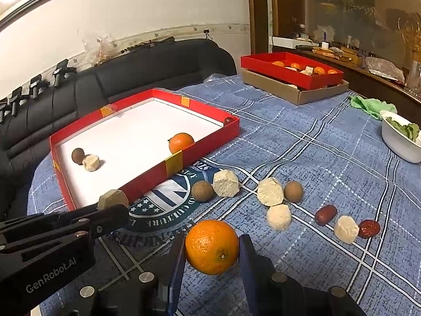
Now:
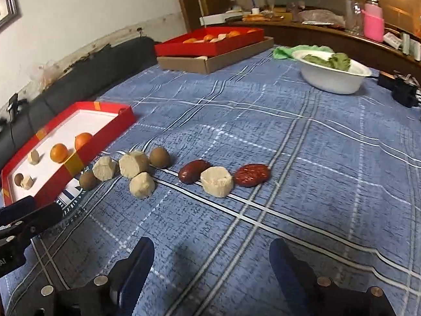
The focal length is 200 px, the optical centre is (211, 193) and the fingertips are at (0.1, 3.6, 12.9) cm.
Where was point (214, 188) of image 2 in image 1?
[348, 236]
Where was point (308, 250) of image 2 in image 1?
[398, 291]
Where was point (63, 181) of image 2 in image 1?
[156, 180]
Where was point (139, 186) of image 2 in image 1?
[283, 219]
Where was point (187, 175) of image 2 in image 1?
[324, 218]
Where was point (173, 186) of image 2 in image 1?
[307, 224]
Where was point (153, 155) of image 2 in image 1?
[290, 188]
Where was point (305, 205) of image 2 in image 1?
[396, 259]
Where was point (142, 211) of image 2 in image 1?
[281, 243]
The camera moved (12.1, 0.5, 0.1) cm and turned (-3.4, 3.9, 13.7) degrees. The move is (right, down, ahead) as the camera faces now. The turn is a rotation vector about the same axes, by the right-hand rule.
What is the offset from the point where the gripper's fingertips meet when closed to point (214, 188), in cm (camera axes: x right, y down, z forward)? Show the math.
In image 1: (348, 236)
Lens distortion: too large to triangulate
Estimated depth ≈ 16.2 cm
Right of the camera = (x − centre x) × depth / focal length = (214 − 211) × 16.2 / 200 = 0.2 cm
Down from the camera = (y − centre y) × depth / focal length = (188 − 193) × 16.2 / 200 = -0.4 cm
Offset = (right, down, depth) − fingertips = (0.2, -0.4, 16.2) − (0.1, 3.6, 12.9) = (0.1, -4.0, 3.3) cm
Between the fingers? no
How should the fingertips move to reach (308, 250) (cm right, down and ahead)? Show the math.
In image 1: (398, 291)
Lens distortion: too large to triangulate
Estimated depth ≈ 12.3 cm
Right of the camera ≈ 6.8 cm
Down from the camera ≈ 4.0 cm
Offset = (right, down, depth) − fingertips = (6.8, 4.0, 12.3) − (0.1, 3.6, 12.9) = (6.7, 0.4, -0.6) cm
Between the fingers? no
